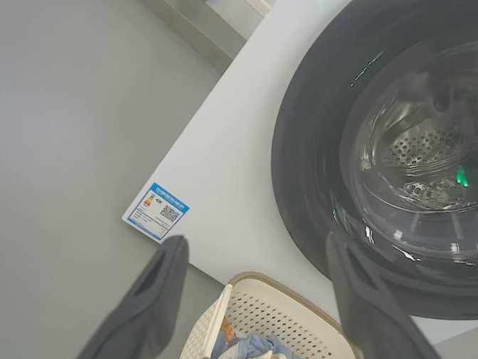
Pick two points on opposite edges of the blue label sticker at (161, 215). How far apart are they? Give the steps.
Physical size ~ 6.4 cm
Edge pixels: (140, 200), (174, 225)
Size in the image = sqrt((174 - 140)**2 + (225 - 200)**2) = 42 px
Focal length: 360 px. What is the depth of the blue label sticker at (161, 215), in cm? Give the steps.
Distance = focal length * physical size / size in the image = 360 * 6.4 / 42 = 54.9 cm
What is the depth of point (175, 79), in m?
1.005
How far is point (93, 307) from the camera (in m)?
0.506
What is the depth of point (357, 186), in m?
0.503
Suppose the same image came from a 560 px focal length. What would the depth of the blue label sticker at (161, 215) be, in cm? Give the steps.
Distance = focal length * physical size / size in the image = 560 * 6.4 / 42 = 85.3 cm
